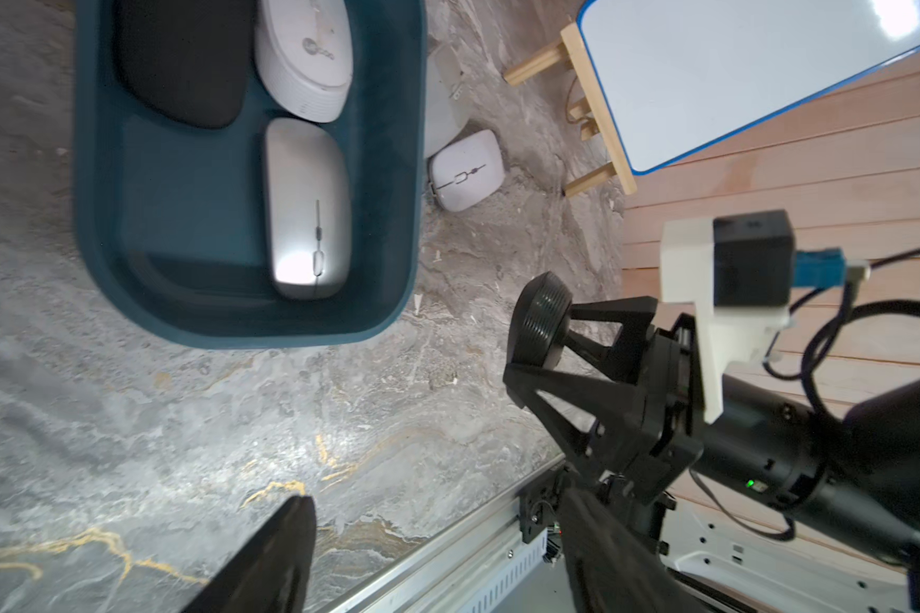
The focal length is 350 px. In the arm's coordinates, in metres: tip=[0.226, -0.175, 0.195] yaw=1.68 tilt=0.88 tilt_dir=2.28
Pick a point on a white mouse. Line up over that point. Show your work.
White mouse: at (466, 167)
Where the gripper would land: (235, 387)
Gap right in the image ≈ 0.186 m
Gap up in the image ≈ 0.165 m
Image right, in the arm's axes = (cos(yaw), sin(yaw)) = (cos(1.68), sin(1.68)) = (-0.109, 0.994)
Image up, in the arm's axes = (-sin(yaw), cos(yaw)) = (-0.994, -0.109)
Move = gap right × image right + gap up × image up = 0.186 × (-0.109, 0.994) + 0.165 × (-0.994, -0.109) = (-0.184, 0.167) m
Target = tip + move = (0.226, -0.175) + (-0.184, 0.167) = (0.042, -0.008) m
Distance to move = √((-0.184)² + 0.167²) = 0.248 m
Lined up before moving (within 0.02 m)? 0.248 ≥ 0.02, so no
